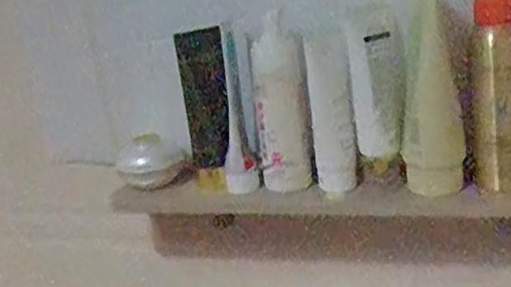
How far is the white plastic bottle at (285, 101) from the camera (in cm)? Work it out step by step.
Endpoints: (272, 16), (291, 192)
Real size ≈ 17.1 cm
Size in the image = √((291 - 272)² + (192 - 16)²) = 177 px
Focal length ≈ 650 px
Distance = focal length · real size / size in the image = 650 · 17.1 / 177 = 62.8 cm
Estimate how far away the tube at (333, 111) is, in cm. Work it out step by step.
Endpoints: (323, 31), (340, 194)
Real size ≈ 15.7 cm
Size in the image = √((340 - 323)² + (194 - 31)²) = 164 px
Distance = focal length · real size / size in the image = 650 · 15.7 / 164 = 62.2 cm
